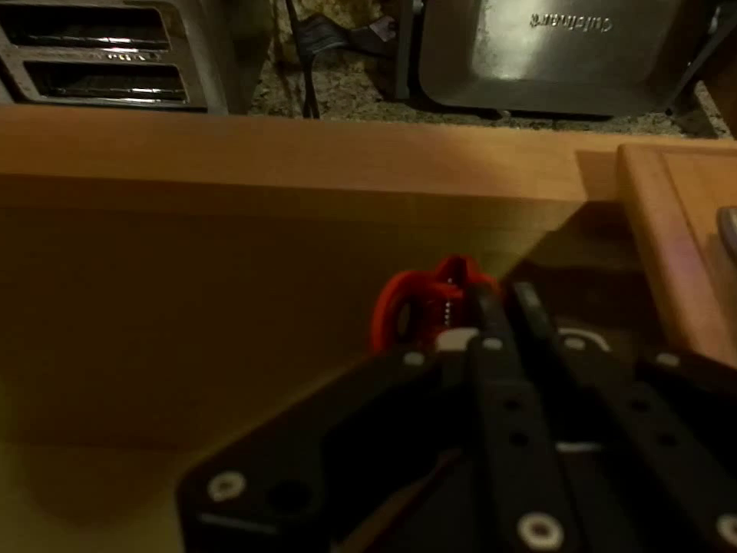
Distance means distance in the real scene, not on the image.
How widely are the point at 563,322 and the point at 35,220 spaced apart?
22.9cm

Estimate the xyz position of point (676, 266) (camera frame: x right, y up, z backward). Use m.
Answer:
(0.093, 0.003, -0.165)

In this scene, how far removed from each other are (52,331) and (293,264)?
14.6 cm

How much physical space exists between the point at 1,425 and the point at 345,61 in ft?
1.795

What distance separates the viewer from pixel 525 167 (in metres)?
0.220

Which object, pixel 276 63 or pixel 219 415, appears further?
pixel 276 63

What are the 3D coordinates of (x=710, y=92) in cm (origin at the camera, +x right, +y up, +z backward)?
(40.1, 21.6, -64.0)

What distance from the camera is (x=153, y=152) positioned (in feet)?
0.735

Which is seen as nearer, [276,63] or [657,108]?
[657,108]

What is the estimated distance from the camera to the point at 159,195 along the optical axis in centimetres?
22.0

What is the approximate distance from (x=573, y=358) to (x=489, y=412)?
0.035 m

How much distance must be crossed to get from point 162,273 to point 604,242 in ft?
0.624

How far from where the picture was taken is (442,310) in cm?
17.1

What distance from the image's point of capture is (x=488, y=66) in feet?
1.846

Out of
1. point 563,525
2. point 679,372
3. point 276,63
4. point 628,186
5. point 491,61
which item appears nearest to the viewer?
point 563,525

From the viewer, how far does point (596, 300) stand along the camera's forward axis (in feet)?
0.816

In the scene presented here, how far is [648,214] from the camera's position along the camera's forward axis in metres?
0.180

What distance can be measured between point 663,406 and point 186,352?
0.857 ft

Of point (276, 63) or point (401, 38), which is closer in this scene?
point (401, 38)

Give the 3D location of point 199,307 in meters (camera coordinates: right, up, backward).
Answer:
(-0.080, -0.015, -0.276)

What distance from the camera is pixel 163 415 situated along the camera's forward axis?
375 mm

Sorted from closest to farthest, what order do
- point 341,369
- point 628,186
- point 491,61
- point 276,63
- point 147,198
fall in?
1. point 628,186
2. point 147,198
3. point 341,369
4. point 491,61
5. point 276,63

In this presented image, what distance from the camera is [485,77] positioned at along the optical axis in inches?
22.57
